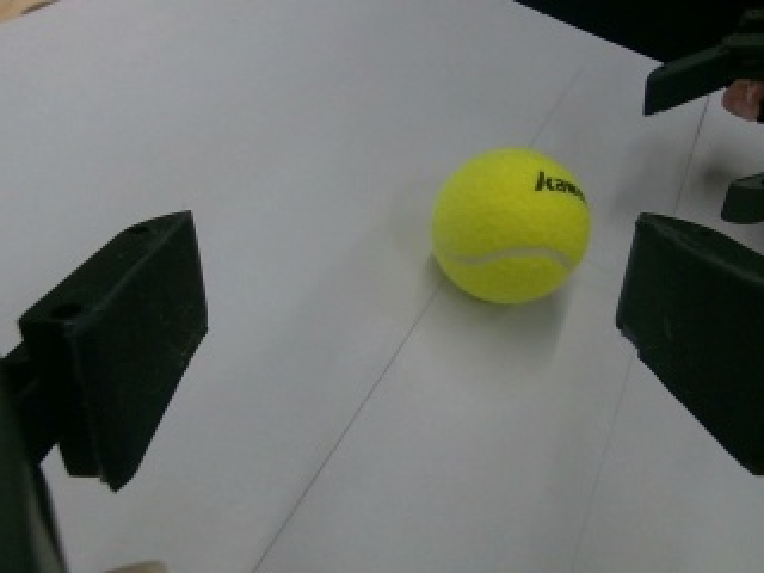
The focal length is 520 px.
How wide must the gripper open to fit around the ball?
Answer:
around 6.4 centimeters
